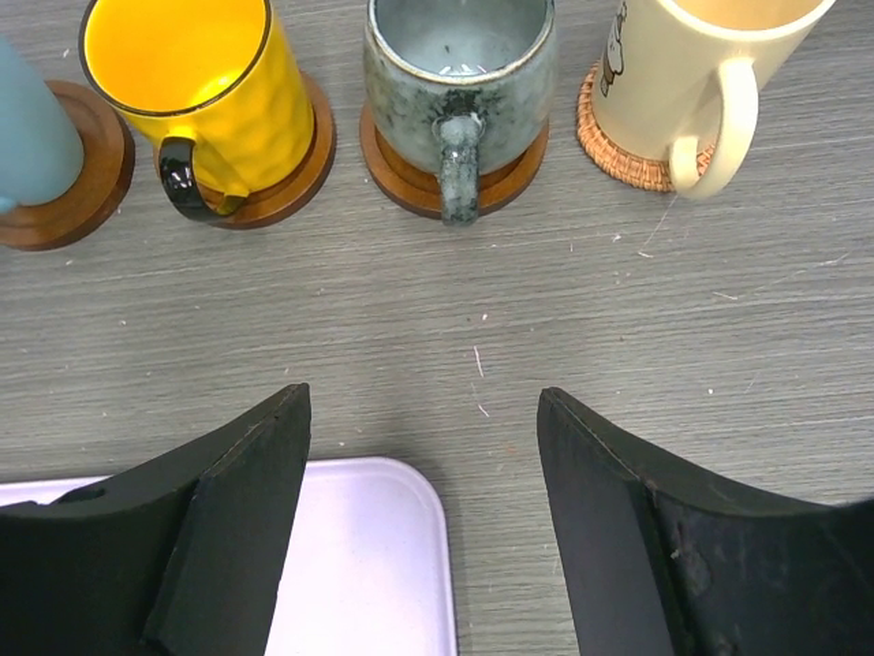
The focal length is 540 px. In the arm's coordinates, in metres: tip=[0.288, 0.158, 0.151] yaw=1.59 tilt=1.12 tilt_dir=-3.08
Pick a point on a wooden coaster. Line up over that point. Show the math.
Wooden coaster: pixel (56, 224)
Going straight down, the gripper lands at: (448, 431)
Error right in the image ≈ -0.229 m
Error up in the image ≈ 0.120 m
Image right, in the arm's axes = (cos(yaw), sin(yaw)) = (cos(1.59), sin(1.59)) = (-0.019, 1.000)
Image up, in the arm's axes = (-sin(yaw), cos(yaw)) = (-1.000, -0.019)
Move = error right * image right + error up * image up = -0.229 * (-0.019, 1.000) + 0.120 * (-1.000, -0.019) = (-0.116, -0.231) m
Goal = tip + move = (0.288, 0.158) + (-0.116, -0.231) = (0.172, -0.073) m
Length of the move = sqrt((-0.116)^2 + (-0.231)^2) = 0.258 m
Lined up before the move (within 0.02 m)? 0.258 >= 0.02, so no
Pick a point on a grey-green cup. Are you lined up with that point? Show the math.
Grey-green cup: pixel (466, 58)
Going straight down, the gripper lands at: (448, 431)
Error right in the image ≈ 0.014 m
Error up in the image ≈ 0.206 m
Image right, in the arm's axes = (cos(yaw), sin(yaw)) = (cos(1.59), sin(1.59)) = (-0.019, 1.000)
Image up, in the arm's axes = (-sin(yaw), cos(yaw)) = (-1.000, -0.019)
Move = error right * image right + error up * image up = 0.014 * (-0.019, 1.000) + 0.206 * (-1.000, -0.019) = (-0.206, 0.010) m
Goal = tip + move = (0.288, 0.158) + (-0.206, 0.010) = (0.082, 0.168) m
Length of the move = sqrt((-0.206)^2 + 0.010^2) = 0.206 m
Lined up (within 0.02 m)? 0.206 >= 0.02, so no
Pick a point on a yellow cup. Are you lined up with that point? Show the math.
Yellow cup: pixel (201, 74)
Going straight down, the gripper lands at: (448, 431)
Error right in the image ≈ -0.137 m
Error up in the image ≈ 0.200 m
Image right, in the arm's axes = (cos(yaw), sin(yaw)) = (cos(1.59), sin(1.59)) = (-0.019, 1.000)
Image up, in the arm's axes = (-sin(yaw), cos(yaw)) = (-1.000, -0.019)
Move = error right * image right + error up * image up = -0.137 * (-0.019, 1.000) + 0.200 * (-1.000, -0.019) = (-0.197, -0.141) m
Goal = tip + move = (0.288, 0.158) + (-0.197, -0.141) = (0.091, 0.017) m
Length of the move = sqrt((-0.197)^2 + (-0.141)^2) = 0.242 m
Lined up (within 0.02 m)? 0.242 >= 0.02, so no
